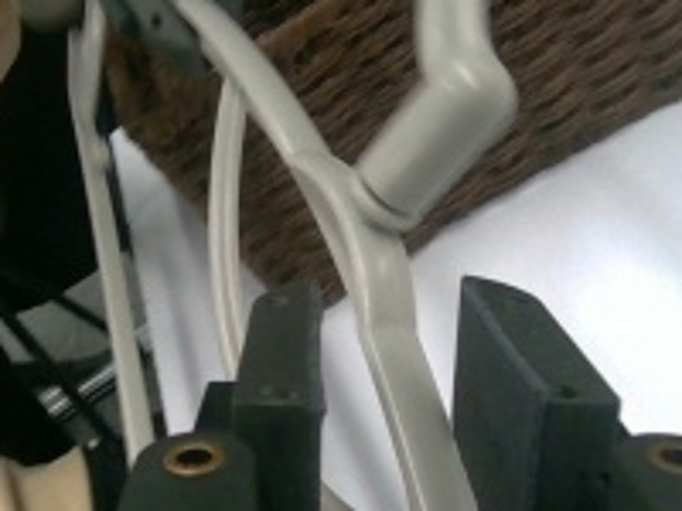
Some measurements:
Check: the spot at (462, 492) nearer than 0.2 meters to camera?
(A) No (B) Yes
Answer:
B
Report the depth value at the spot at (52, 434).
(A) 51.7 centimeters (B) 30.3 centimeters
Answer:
A
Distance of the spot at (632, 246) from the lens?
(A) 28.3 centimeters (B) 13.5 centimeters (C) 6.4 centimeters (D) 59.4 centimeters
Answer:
A
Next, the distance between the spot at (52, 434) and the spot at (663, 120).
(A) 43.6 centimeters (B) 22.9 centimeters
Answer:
A
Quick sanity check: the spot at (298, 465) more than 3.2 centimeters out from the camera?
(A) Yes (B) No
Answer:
A
